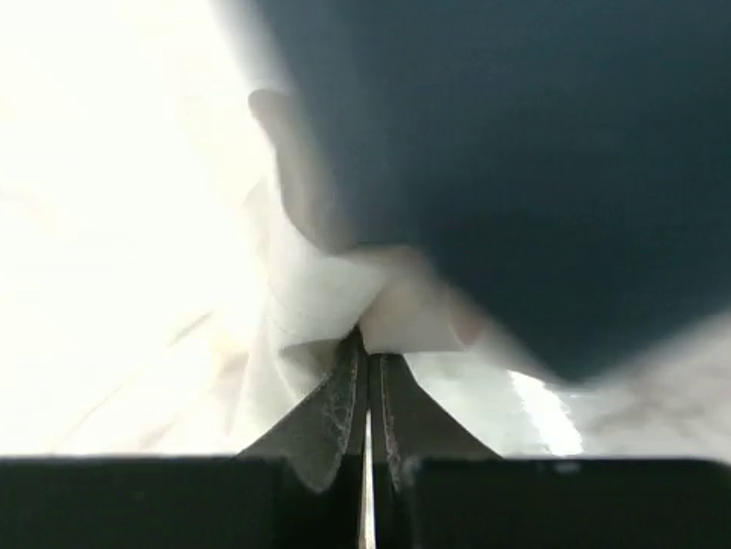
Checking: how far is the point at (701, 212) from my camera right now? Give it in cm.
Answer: 12.0 cm
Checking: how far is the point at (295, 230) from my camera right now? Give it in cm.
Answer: 14.0 cm
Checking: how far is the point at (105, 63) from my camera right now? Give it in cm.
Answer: 17.7 cm
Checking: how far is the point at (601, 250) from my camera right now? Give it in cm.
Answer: 13.2 cm
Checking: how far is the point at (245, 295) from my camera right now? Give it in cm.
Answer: 17.8 cm
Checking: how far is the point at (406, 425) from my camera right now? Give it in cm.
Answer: 9.0 cm
